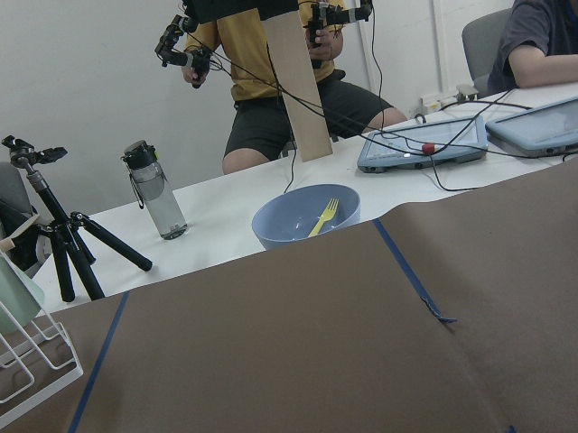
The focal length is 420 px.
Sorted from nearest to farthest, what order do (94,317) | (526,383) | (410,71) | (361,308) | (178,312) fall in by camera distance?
(526,383), (361,308), (178,312), (94,317), (410,71)

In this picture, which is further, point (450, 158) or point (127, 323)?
point (450, 158)

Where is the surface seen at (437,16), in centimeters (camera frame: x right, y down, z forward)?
(81.6, -111.5, 230.9)

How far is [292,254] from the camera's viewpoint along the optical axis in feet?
2.01

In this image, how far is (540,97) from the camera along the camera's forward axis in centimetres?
114.5

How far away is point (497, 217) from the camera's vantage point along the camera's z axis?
55.6 centimetres

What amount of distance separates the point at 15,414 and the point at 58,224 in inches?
14.18

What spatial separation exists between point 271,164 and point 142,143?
1.431ft

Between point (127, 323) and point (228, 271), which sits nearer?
point (127, 323)

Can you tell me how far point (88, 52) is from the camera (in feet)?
7.03

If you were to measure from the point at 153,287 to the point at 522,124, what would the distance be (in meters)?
0.87

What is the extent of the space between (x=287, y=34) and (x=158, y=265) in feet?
2.14

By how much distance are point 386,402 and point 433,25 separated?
242.8 cm

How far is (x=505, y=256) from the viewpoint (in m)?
0.49

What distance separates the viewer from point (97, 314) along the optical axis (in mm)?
616

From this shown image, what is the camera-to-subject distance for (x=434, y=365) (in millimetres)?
388

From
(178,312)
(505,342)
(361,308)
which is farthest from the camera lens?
(178,312)

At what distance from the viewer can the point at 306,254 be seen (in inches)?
23.76

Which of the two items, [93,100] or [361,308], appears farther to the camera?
[93,100]

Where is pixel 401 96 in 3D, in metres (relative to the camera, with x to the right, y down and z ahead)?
(0.661, -0.727, 2.482)

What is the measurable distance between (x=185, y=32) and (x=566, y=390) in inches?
44.72

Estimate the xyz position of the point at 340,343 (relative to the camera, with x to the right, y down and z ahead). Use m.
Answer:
(0.053, 0.131, 0.443)

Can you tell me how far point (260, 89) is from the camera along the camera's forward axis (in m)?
1.52
